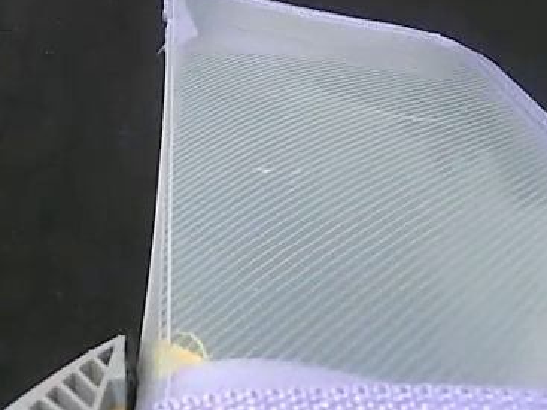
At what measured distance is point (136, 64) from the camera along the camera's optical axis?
0.802 feet

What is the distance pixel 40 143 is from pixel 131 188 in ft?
0.115

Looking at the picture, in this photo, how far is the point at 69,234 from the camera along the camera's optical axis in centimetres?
23.1

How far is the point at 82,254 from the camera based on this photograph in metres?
0.231

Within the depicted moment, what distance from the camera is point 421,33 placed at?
26.4cm

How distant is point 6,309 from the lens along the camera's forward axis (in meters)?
0.223

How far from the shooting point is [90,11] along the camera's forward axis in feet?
0.802

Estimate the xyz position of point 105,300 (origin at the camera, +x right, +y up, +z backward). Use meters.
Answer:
(-0.059, -0.033, -0.230)

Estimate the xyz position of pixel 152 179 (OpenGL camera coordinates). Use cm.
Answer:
(-4.3, 0.9, -23.9)

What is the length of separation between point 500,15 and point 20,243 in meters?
0.202

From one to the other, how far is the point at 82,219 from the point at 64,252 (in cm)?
1.3

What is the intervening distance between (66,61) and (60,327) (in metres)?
0.094

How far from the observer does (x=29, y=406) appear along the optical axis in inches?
4.01

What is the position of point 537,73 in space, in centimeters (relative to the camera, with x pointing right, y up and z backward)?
(10.2, 5.1, -27.6)

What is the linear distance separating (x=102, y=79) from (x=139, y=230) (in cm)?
5.6

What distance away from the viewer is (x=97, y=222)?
0.766ft

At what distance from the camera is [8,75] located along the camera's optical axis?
235 mm

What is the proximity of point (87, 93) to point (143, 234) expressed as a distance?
0.055 meters
